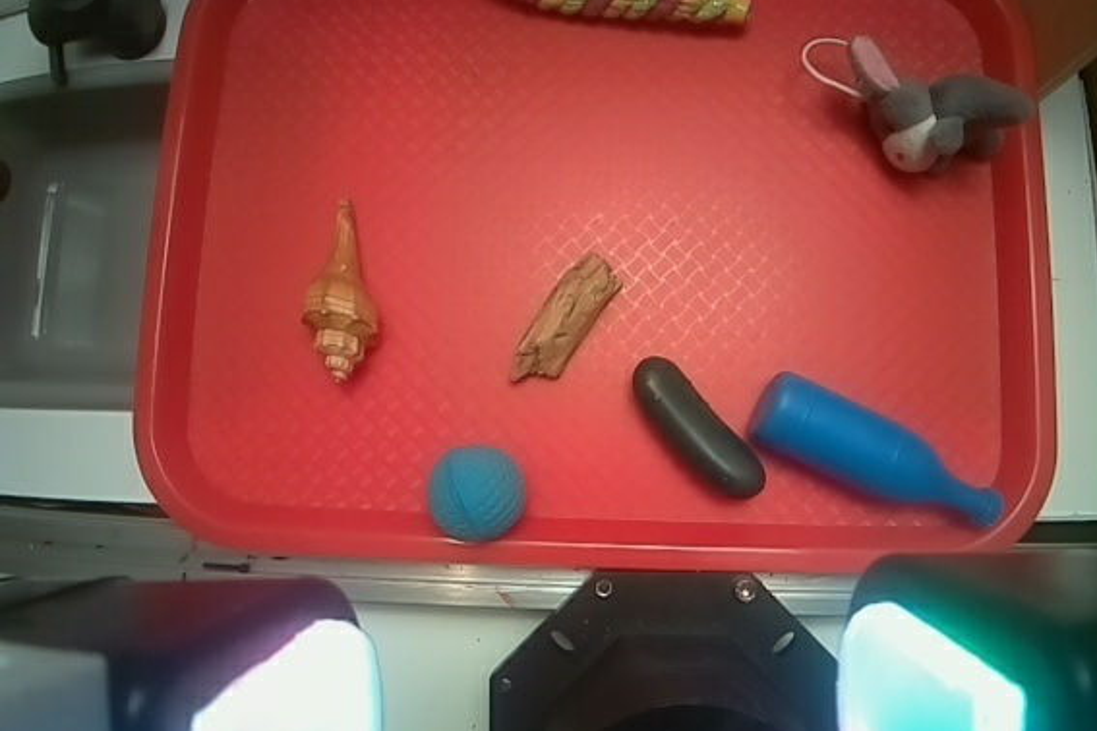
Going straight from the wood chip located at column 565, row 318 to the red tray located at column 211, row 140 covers 20.7 cm.
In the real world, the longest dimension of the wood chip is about 6.9 cm.
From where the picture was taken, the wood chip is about 29.7 cm away.
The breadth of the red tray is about 26.7 cm.
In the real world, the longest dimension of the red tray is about 43.2 cm.
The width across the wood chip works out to 2.5 cm.
